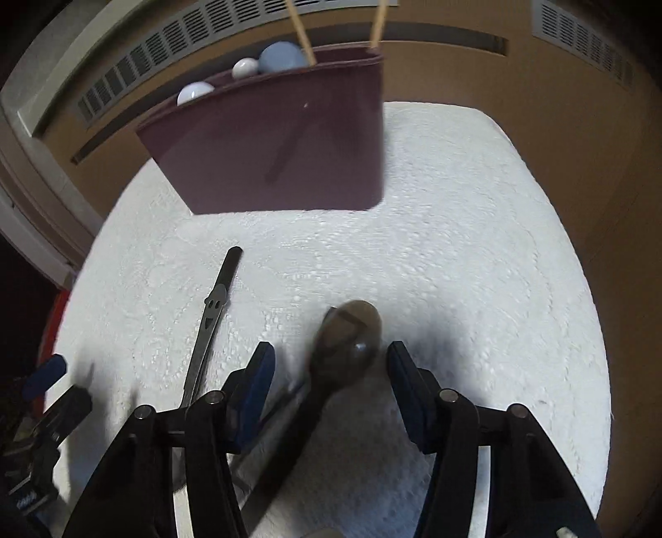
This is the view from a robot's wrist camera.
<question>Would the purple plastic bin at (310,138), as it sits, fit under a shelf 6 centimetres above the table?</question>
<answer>No</answer>
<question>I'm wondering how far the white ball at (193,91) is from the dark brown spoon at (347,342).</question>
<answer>23.1 centimetres</answer>
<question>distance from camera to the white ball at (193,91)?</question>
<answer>14.8 centimetres</answer>
